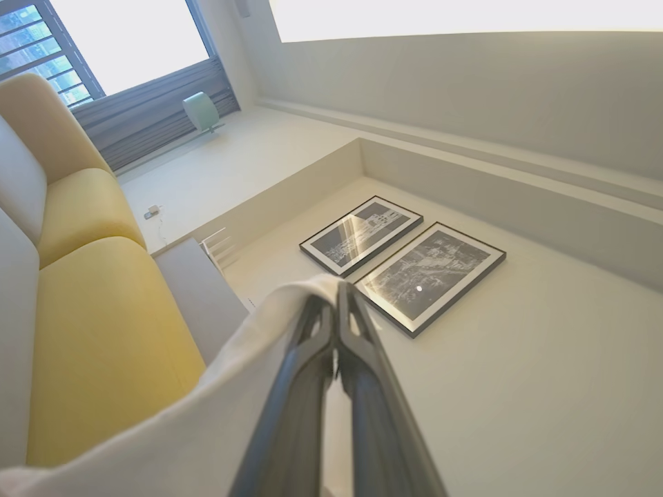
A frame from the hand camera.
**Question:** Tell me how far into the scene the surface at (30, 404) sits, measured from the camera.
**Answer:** 76.9 centimetres

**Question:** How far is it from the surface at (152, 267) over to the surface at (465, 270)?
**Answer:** 135.2 centimetres

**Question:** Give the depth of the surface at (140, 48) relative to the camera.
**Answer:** 315.2 centimetres

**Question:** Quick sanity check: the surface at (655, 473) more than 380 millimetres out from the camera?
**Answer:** yes

